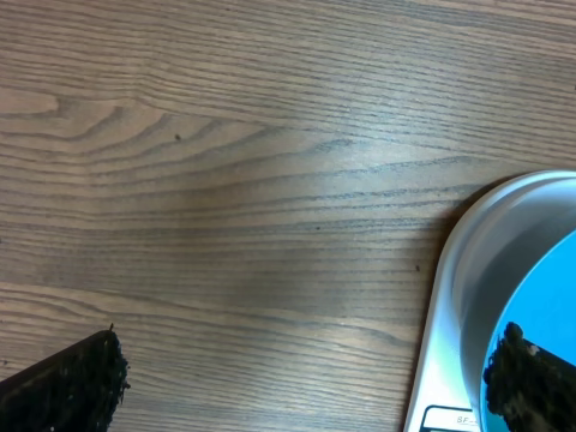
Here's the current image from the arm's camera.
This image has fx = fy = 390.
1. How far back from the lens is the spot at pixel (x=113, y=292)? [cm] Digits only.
26.4
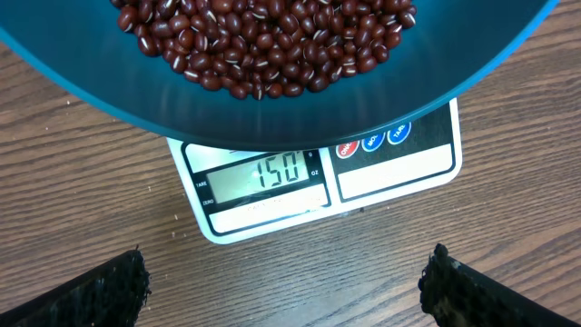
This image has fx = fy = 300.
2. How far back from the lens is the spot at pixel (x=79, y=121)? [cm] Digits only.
16.6
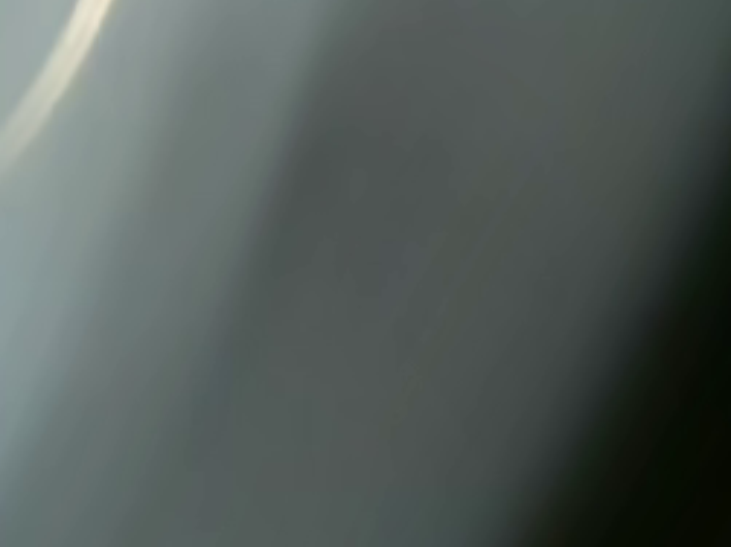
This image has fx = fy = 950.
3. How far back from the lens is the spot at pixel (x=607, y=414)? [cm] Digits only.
10.6
